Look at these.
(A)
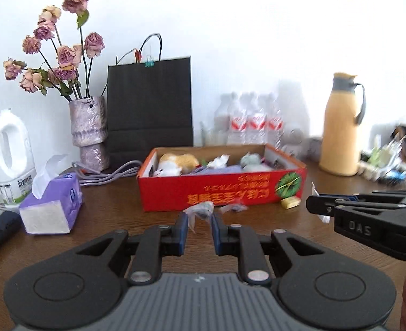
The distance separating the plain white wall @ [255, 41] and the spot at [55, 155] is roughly 679 millimeters.
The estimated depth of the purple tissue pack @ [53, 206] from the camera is 256 millimeters.
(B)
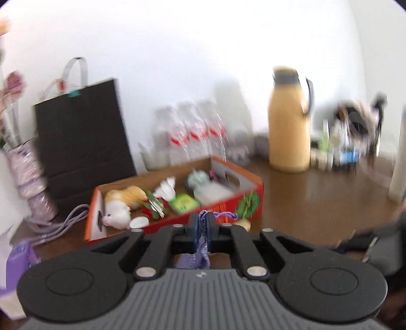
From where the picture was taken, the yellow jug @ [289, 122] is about 494 millimeters away.
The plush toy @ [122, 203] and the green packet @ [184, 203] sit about 138 millimeters from each other.
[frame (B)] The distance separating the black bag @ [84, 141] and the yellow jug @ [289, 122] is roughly 556 millimeters.
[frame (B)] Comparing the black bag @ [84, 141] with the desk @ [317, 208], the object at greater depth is the black bag.
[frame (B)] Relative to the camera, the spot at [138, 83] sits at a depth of 504 millimeters.
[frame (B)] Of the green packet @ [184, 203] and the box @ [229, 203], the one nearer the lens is the box.
